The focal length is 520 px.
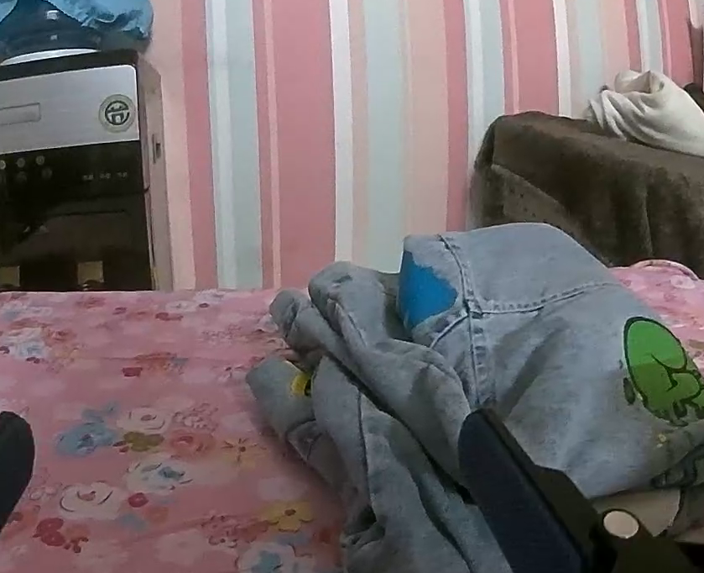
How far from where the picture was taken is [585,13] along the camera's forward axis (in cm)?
103.1

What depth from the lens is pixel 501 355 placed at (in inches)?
10.36

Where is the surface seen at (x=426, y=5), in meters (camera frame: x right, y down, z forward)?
(0.178, -0.566, 0.951)

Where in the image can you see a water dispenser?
(41, 170)

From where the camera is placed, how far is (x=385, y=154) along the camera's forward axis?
102.9 centimetres

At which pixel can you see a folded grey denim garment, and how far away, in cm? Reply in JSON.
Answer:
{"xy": [494, 389], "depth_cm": 24.3}

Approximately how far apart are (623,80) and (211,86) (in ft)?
2.846

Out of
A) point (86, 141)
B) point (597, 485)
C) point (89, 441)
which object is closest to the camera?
point (597, 485)

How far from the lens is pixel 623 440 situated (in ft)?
0.674

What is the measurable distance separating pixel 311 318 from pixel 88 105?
1.567ft

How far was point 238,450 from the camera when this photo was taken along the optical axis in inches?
11.60

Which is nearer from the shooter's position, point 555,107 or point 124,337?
point 124,337

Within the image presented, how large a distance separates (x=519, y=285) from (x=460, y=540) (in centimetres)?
18.7

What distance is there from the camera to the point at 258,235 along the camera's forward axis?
1.024 meters

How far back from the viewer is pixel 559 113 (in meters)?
1.089

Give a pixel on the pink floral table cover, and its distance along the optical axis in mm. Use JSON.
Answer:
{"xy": [117, 406], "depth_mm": 329}

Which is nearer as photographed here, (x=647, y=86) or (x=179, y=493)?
(x=179, y=493)

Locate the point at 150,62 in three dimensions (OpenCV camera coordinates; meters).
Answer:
(-0.370, -0.432, 0.873)

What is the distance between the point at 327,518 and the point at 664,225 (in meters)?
0.670

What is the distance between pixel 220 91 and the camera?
92.0 cm
